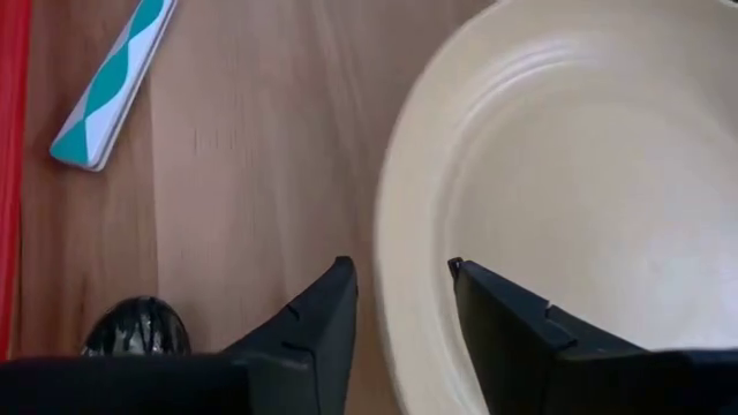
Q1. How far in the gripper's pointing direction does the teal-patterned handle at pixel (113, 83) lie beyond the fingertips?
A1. 5.0 centimetres

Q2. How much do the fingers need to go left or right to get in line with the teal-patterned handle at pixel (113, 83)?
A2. left by 10.8 centimetres

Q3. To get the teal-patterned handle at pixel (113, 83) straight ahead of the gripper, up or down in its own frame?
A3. up

